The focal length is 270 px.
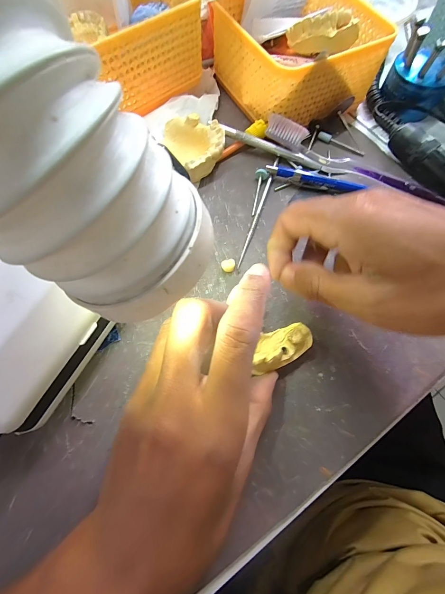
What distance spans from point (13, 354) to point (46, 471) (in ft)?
0.292

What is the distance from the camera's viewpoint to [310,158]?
0.257 meters

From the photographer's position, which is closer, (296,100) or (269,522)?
(269,522)

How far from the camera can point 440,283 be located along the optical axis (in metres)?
0.117

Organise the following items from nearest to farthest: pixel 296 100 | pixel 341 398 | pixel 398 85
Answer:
pixel 341 398
pixel 296 100
pixel 398 85

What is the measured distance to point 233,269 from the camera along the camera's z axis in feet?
0.727

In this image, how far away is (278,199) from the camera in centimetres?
25.3

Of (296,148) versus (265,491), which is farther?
(296,148)

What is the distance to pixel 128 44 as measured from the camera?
211 millimetres

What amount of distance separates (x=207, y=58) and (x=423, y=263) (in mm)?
328

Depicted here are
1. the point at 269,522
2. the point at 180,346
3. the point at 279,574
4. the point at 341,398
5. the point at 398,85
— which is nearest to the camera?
the point at 180,346

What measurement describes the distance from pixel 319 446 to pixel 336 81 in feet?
1.002

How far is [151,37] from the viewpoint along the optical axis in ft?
0.719

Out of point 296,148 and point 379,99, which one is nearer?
point 296,148

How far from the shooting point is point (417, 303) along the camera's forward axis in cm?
12.3

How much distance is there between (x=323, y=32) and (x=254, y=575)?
613 millimetres

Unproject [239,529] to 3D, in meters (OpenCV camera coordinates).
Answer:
(0.010, 0.140, 0.165)

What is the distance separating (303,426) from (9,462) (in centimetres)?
19.2

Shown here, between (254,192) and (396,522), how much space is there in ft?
1.388

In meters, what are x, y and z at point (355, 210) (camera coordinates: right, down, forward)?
(0.064, -0.042, 0.131)

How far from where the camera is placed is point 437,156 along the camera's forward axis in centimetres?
24.0

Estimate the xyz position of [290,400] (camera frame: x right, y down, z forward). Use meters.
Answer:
(0.047, 0.072, 0.191)

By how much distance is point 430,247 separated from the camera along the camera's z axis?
0.117m
